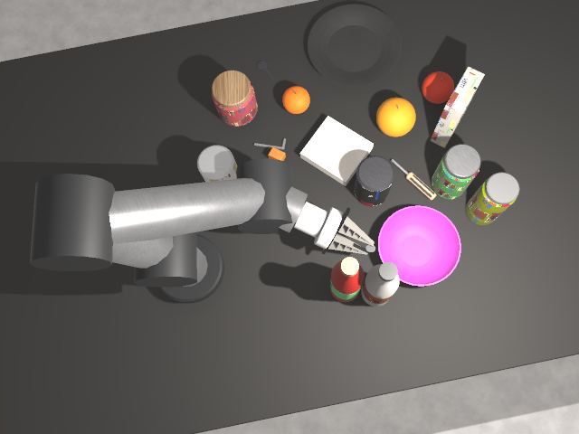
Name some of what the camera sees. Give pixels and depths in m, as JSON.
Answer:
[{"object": "bowl", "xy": [420, 245], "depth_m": 1.153}, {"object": "jar", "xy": [234, 98], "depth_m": 1.165}, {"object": "box", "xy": [457, 106], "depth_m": 1.058}, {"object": "bottle", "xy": [346, 279], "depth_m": 0.962}]

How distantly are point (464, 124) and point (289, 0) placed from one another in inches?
53.16

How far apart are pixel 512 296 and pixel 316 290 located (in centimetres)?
39.5

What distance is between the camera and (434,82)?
119.0 cm

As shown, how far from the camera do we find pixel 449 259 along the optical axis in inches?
44.01

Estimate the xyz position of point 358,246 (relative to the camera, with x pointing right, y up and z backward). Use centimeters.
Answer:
(13.4, -5.7, -107.8)

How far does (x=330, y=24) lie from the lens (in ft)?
4.273

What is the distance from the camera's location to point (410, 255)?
1.148 meters

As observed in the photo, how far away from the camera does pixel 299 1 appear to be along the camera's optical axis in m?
2.314

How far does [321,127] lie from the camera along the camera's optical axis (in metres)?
1.213

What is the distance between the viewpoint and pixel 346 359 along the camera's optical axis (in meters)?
1.103

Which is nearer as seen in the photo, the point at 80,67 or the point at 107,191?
the point at 107,191

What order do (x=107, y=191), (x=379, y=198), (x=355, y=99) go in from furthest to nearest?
1. (x=355, y=99)
2. (x=379, y=198)
3. (x=107, y=191)

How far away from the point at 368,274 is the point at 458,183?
0.858ft

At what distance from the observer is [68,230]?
0.756 metres

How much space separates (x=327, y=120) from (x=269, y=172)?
10.27 inches

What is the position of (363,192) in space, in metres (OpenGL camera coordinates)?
(0.148, 0.050, -1.116)

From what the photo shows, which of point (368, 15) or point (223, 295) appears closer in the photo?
point (223, 295)
